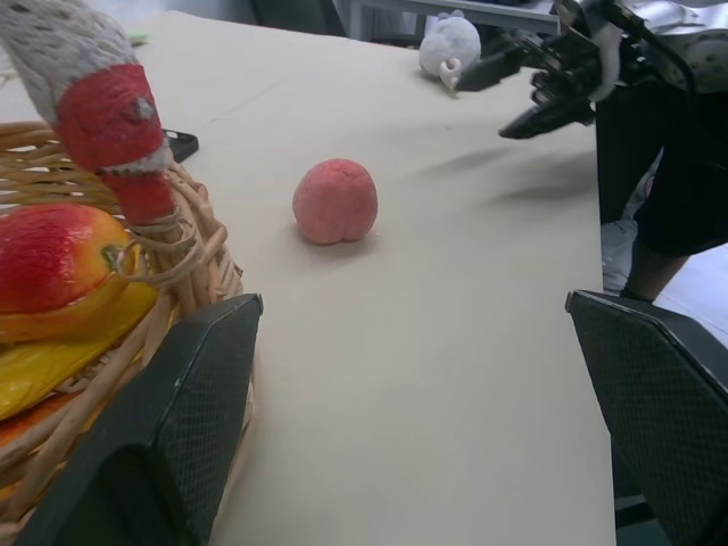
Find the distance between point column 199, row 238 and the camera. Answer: 4.7 inches.
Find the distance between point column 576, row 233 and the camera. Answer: 13.8 inches.
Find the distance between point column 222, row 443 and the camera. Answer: 2.9 inches.
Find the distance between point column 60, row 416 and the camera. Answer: 3.9 inches.
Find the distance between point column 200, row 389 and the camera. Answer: 2.7 inches.
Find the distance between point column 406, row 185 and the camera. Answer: 15.0 inches.
